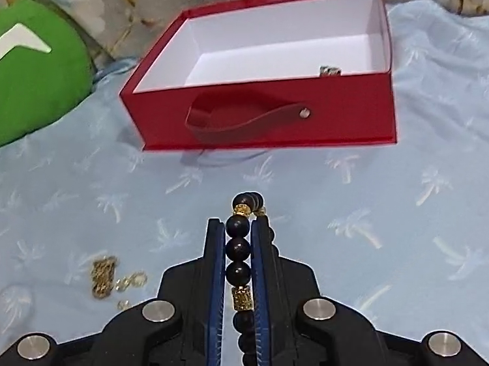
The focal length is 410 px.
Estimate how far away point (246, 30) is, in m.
0.656
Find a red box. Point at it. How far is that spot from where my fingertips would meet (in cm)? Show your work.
Where the fingertips would meet: at (243, 244), depth ≈ 12.9 cm
Red box: at (274, 40), depth ≈ 65.6 cm
Forward = object depth - fingertip depth = 65.6 - 12.9 = 52.7 cm
Right of the fingertips ≈ 5.7 cm
Down from the fingertips ≈ -18.9 cm
Straight-line distance = √(forward² + right² + down²) = √(52.7² + 5.7² + (-18.9)²) = 56.3 cm
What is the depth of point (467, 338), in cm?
21.9
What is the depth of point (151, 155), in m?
0.519
